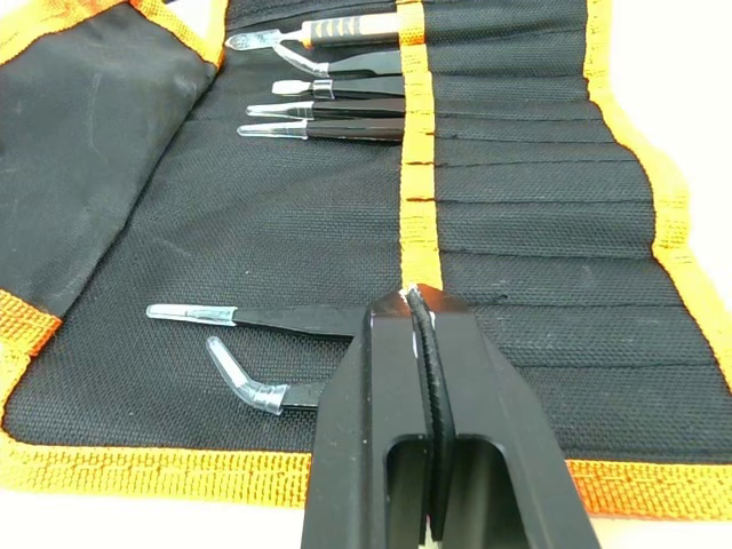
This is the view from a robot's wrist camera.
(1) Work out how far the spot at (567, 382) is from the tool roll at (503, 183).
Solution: 6.0 cm
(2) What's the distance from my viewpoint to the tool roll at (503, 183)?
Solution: 13.0 cm
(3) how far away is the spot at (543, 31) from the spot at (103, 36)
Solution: 15.8 cm
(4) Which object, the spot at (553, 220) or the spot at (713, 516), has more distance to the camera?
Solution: the spot at (553, 220)
